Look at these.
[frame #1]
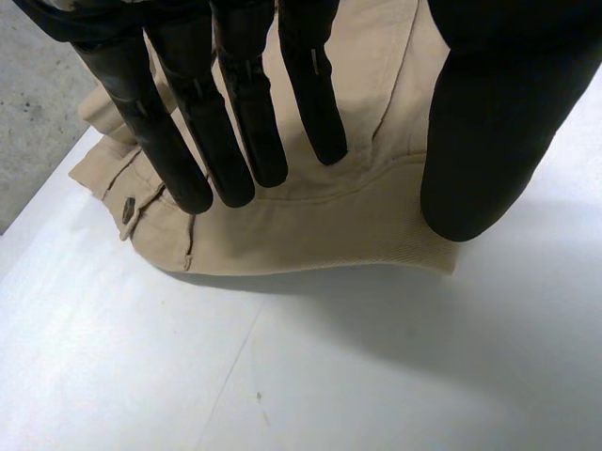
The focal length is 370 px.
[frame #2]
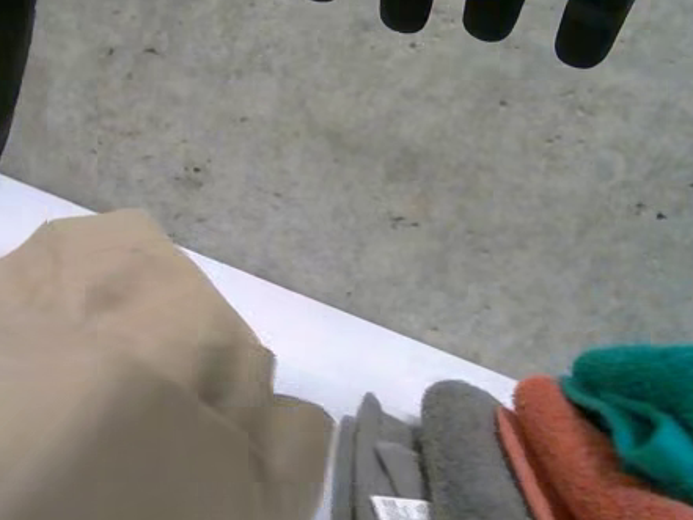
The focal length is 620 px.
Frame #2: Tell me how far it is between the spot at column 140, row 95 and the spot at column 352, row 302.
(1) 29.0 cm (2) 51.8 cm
1

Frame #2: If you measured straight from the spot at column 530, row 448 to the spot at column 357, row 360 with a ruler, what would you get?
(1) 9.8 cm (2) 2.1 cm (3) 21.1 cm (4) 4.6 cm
3

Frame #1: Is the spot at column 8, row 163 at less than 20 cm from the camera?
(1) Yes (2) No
2

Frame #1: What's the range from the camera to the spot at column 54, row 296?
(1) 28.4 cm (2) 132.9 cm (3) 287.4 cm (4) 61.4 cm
1

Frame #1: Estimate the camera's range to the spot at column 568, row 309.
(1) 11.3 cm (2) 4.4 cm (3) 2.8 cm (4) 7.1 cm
1

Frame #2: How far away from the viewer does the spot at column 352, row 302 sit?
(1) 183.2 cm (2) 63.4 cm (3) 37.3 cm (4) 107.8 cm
2

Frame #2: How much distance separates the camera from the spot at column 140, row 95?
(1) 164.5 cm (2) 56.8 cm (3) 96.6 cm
2

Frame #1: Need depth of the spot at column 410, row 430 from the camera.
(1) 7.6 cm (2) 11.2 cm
2

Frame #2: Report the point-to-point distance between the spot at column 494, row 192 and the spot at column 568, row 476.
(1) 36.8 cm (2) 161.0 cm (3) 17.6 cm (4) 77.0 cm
1

